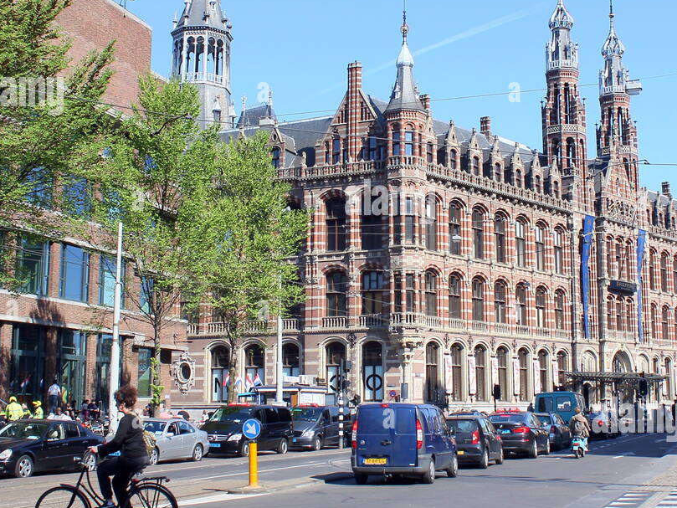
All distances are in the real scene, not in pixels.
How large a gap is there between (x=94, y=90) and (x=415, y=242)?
30264 mm

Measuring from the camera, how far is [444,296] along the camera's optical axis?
185ft

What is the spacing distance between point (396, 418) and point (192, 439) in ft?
39.4

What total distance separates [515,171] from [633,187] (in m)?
18.9

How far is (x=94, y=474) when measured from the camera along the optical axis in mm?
11392

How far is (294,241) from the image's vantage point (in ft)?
150

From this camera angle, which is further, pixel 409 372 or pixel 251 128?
pixel 251 128

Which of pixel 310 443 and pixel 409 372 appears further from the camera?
pixel 409 372

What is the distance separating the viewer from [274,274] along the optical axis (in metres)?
42.2

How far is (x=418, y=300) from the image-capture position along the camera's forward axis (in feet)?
178

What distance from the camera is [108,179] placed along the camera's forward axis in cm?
3268

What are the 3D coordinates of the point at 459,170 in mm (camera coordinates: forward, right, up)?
(57843, 7342, 5062)

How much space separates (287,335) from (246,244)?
16.9 m

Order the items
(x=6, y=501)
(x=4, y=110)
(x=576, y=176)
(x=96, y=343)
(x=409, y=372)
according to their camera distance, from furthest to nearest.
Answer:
1. (x=576, y=176)
2. (x=409, y=372)
3. (x=96, y=343)
4. (x=4, y=110)
5. (x=6, y=501)

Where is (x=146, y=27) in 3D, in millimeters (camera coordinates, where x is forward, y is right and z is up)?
(48241, -9540, 11271)

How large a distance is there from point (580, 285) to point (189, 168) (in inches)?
1549

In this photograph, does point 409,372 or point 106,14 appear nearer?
point 106,14

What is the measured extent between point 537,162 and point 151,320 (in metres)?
36.4

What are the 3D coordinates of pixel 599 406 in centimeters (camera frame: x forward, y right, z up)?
(6368, 1746, -1019)

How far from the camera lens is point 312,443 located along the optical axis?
3482 centimetres

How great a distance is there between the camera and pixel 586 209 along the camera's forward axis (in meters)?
70.4

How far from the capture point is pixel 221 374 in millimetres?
60083

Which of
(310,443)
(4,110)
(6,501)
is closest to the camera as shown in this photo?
(6,501)
